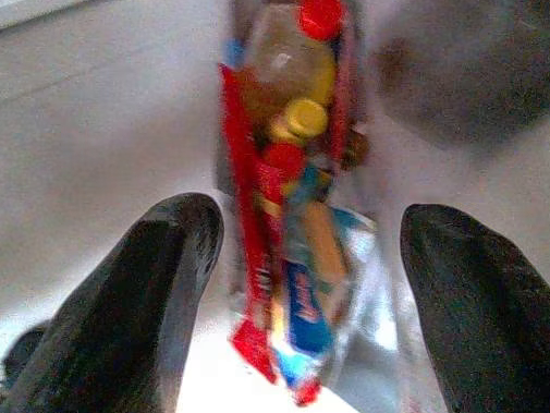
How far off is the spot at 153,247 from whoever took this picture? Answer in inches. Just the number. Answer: 2.8
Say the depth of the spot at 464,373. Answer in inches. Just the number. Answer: 2.8
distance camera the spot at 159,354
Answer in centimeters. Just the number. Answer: 6.3
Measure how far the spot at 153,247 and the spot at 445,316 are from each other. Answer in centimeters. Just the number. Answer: 5.1
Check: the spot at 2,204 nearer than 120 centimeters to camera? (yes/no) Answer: Yes.
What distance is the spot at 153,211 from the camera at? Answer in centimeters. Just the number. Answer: 8.1
